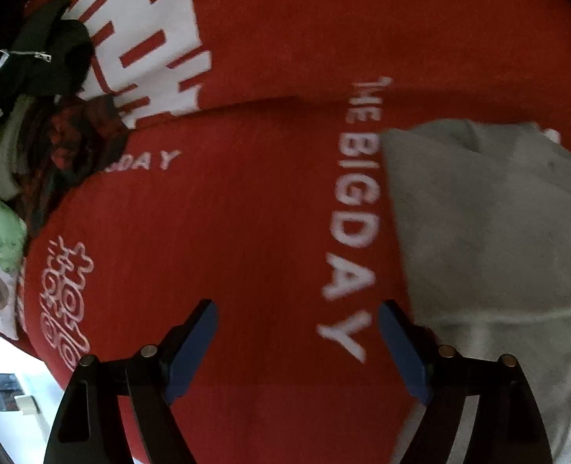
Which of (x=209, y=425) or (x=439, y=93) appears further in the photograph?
(x=439, y=93)

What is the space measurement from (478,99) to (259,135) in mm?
230

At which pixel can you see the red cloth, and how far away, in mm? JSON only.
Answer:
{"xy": [218, 225], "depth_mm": 191}

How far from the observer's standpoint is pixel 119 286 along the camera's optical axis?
184 mm

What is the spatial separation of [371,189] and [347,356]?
123mm

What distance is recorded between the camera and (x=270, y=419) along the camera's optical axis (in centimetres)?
13.6

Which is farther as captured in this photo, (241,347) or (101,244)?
(101,244)

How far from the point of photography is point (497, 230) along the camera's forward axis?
0.364 ft

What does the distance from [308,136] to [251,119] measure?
63mm

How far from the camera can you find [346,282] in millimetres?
154

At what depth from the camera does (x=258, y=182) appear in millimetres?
201

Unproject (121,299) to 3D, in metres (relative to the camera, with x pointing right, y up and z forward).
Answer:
(-0.155, -0.062, 0.180)

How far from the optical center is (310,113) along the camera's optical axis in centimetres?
22.1

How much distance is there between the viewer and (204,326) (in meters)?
0.097

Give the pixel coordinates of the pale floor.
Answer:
(4, 433)

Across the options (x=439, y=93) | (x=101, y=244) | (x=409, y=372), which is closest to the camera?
(x=409, y=372)

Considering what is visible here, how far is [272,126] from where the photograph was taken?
0.220m

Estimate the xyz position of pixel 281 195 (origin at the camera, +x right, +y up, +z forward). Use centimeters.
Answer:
(-0.3, 3.0, 19.4)

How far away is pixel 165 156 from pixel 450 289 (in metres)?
0.276
